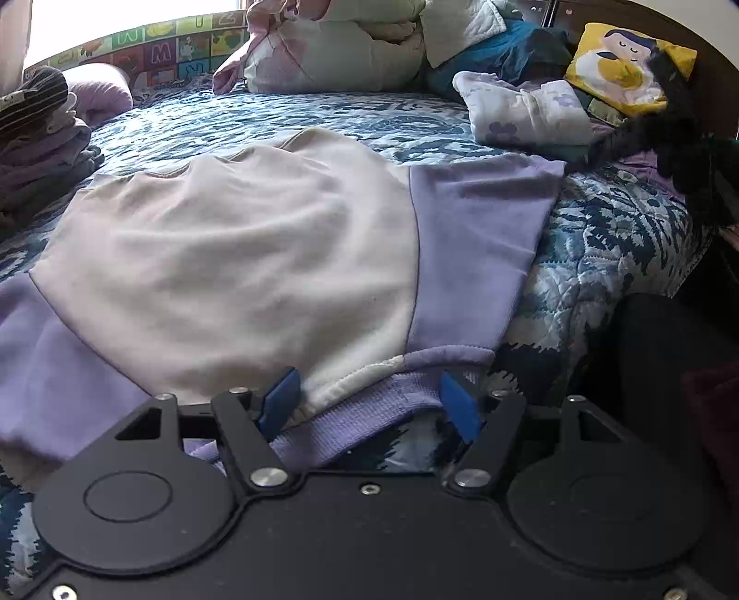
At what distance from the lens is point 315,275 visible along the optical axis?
193 millimetres

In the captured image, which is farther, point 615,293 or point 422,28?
point 422,28

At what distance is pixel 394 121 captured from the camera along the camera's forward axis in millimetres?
572

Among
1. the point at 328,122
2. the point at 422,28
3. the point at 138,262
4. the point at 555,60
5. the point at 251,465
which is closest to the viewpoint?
the point at 251,465

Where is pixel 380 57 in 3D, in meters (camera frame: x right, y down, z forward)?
(0.023, -0.694, 0.821)

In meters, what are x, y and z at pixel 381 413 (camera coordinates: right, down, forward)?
(0.004, 0.048, 0.138)

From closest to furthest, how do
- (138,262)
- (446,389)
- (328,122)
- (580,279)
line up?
(446,389)
(138,262)
(580,279)
(328,122)

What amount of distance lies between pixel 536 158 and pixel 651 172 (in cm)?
37.0

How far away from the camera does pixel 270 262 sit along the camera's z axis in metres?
0.197

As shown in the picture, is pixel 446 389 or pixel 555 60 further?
pixel 555 60

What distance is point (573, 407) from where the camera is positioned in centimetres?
8.3

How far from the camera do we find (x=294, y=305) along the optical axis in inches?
6.85

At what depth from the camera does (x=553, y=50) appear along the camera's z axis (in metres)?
0.709

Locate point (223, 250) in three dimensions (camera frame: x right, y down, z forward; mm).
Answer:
(-92, -29, 199)

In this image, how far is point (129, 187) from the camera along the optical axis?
268 mm

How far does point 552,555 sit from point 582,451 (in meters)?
0.031

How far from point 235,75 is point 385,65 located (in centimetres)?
57.1

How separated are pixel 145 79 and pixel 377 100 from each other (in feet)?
4.410

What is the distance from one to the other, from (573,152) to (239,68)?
43.46 inches

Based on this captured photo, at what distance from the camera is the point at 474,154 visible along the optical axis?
0.425 meters

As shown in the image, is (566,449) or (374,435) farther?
(374,435)

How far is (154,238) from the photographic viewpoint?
206mm

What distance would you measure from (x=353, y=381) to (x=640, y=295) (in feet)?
0.857
